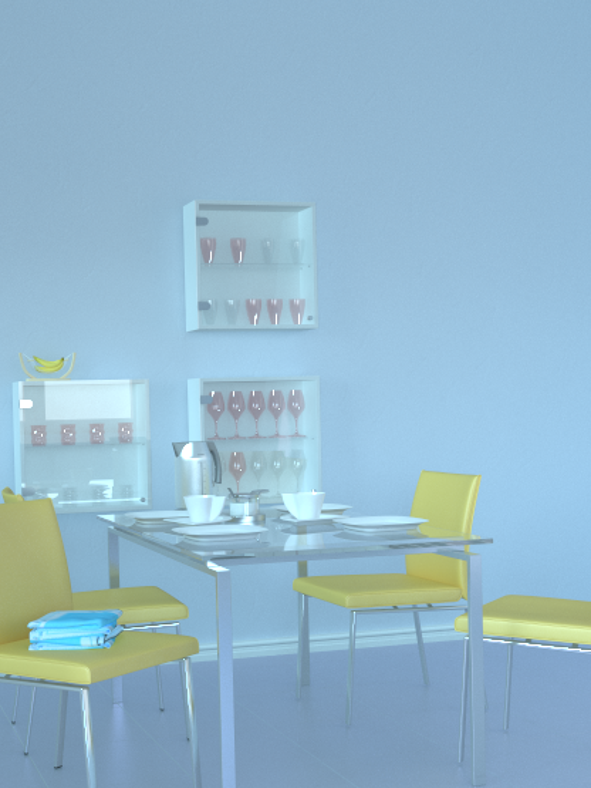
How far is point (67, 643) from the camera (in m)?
2.959
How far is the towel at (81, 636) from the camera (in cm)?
297.4
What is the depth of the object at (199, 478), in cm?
393.2
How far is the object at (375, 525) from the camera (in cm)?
333.1
